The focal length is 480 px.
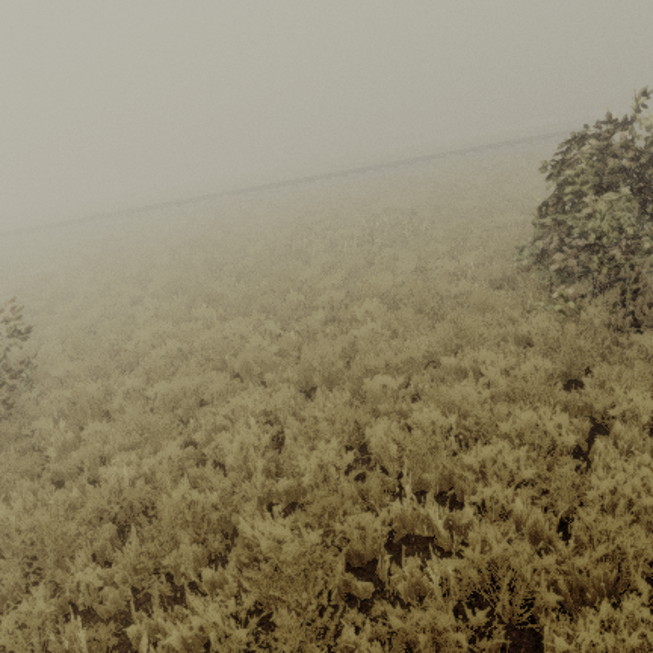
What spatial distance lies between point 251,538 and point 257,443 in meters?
1.46

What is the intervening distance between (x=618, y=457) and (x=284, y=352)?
516 cm

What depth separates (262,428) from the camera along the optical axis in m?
6.15

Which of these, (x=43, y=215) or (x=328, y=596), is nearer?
(x=328, y=596)

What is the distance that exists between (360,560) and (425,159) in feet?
99.2

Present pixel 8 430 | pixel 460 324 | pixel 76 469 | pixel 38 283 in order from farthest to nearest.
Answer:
1. pixel 38 283
2. pixel 460 324
3. pixel 8 430
4. pixel 76 469

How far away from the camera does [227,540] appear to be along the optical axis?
197 inches

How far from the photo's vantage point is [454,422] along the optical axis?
227 inches

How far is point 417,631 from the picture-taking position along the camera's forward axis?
3446 mm

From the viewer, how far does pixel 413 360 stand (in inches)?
290

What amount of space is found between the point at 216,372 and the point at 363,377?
9.47 ft

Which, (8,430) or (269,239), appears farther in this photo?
(269,239)

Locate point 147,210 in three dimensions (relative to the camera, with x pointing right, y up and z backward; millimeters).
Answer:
(-11607, 7509, -29811)

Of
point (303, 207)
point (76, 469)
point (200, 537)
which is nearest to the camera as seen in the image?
point (200, 537)

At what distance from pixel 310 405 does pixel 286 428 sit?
471 millimetres

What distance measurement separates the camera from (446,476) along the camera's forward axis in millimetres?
5317

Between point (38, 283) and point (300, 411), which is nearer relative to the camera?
point (300, 411)

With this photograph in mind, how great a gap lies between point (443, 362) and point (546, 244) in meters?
3.09

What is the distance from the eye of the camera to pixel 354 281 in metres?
11.1

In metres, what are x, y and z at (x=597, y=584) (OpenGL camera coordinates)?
(1.99, -1.89, -3.97)

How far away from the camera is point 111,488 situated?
565 cm

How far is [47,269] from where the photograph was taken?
17911 millimetres
